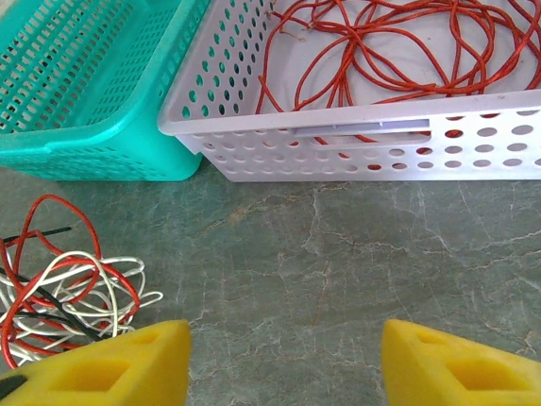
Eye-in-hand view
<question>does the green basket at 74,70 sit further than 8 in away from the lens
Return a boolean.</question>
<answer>true</answer>
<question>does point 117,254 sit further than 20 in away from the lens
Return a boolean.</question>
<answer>false</answer>
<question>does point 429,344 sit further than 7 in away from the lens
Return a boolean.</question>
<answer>false</answer>
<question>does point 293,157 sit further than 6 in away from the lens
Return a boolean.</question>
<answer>true</answer>
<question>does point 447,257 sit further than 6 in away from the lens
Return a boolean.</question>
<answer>true</answer>
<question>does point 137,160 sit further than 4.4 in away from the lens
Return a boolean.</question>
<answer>true</answer>
